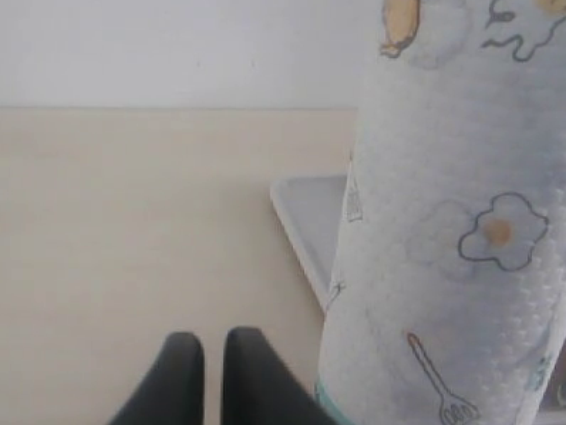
(1) For this image, is pixel (343, 378) less than 390 mm away from the camera? Return a boolean.
Solution: true
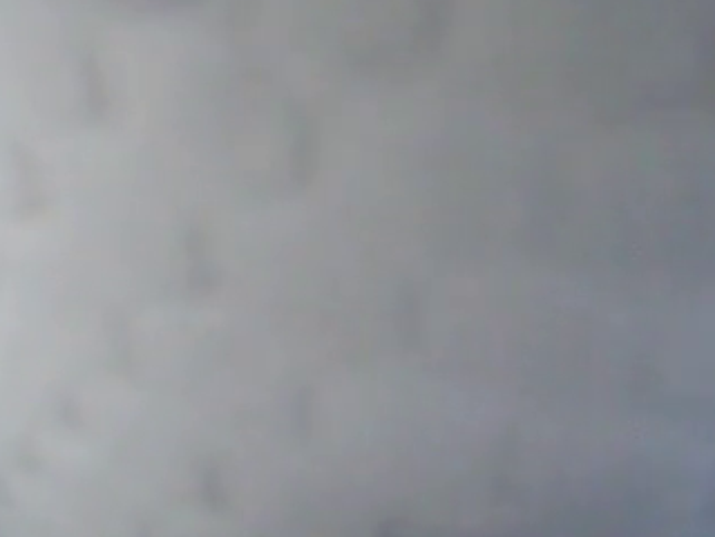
(2) For this image, is pixel (425, 164) less than 30 mm away from the camera? Return a boolean.
Solution: false
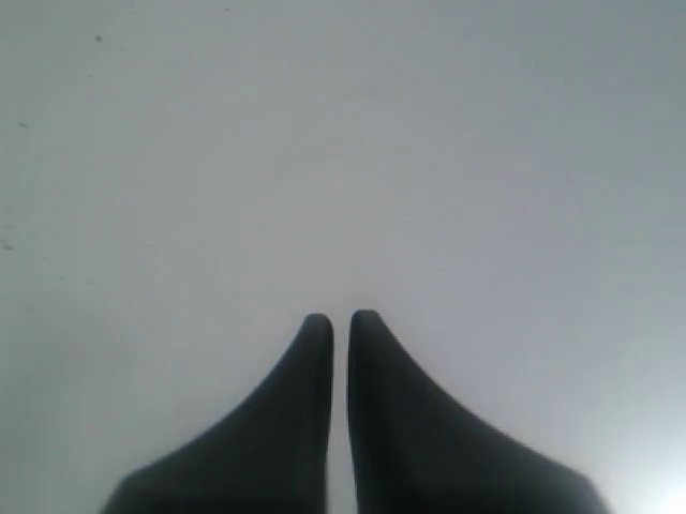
(3) For this image, is pixel (291, 434) less than 30 mm away from the camera? Return a boolean.
Solution: false
